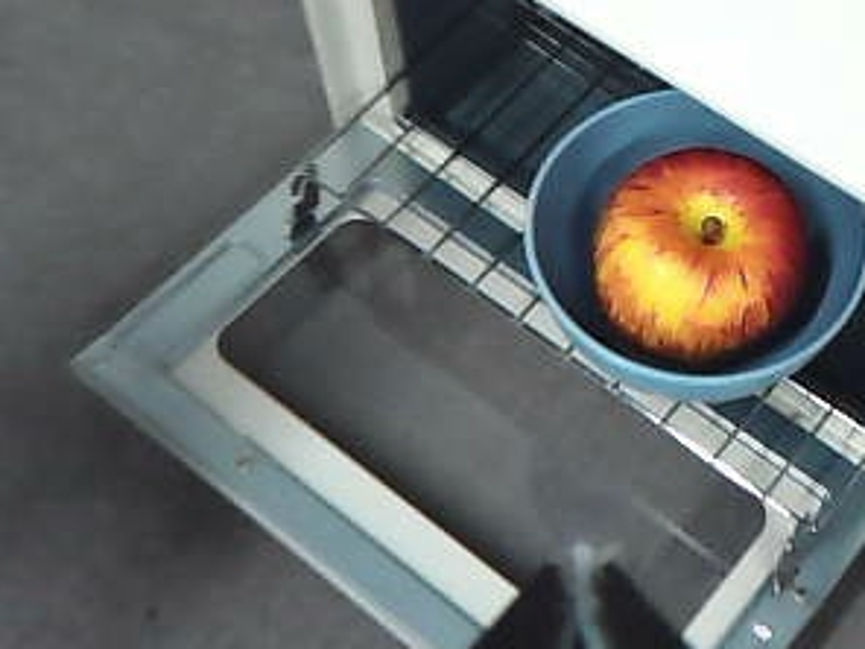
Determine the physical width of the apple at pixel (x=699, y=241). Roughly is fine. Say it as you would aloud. Seven centimetres
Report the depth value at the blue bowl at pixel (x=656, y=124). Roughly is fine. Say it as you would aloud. Forty-eight centimetres
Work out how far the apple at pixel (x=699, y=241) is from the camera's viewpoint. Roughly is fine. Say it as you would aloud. Forty-four centimetres
